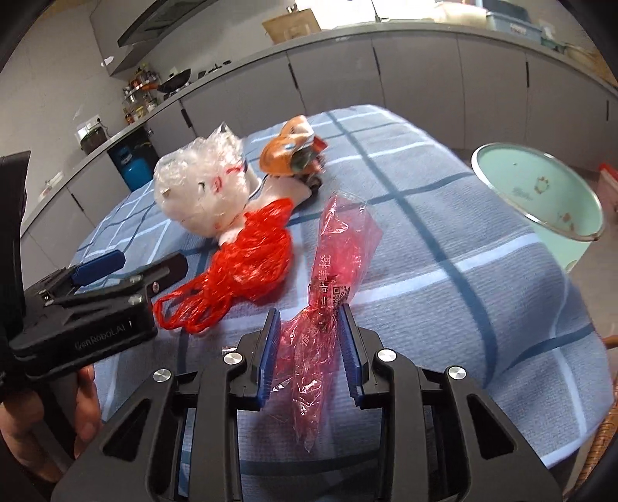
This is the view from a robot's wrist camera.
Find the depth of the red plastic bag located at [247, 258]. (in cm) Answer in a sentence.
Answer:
Its depth is about 16.2 cm.
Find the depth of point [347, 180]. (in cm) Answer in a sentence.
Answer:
Its depth is about 26.2 cm.
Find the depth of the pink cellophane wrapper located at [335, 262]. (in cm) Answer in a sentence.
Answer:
Its depth is about 12.1 cm.
